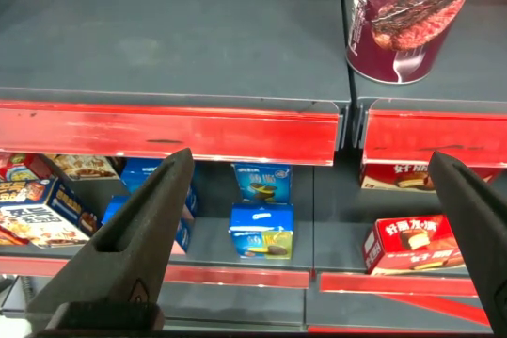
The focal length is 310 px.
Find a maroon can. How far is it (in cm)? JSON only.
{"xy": [400, 27], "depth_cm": 18.2}
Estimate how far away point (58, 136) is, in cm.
23.1
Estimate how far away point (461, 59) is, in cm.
22.7
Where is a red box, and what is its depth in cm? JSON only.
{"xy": [410, 245], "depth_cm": 44.6}
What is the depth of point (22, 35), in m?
0.257
